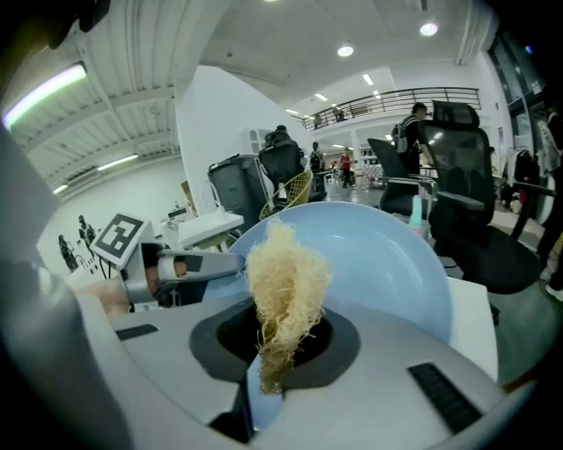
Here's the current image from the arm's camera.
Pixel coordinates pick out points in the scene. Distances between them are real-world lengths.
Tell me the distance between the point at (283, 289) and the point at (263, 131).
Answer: ~335 centimeters
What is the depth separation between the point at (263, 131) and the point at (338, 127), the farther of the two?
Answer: ~179 centimeters
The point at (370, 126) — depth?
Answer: ~354 centimeters
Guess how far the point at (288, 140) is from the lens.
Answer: ~105 centimeters
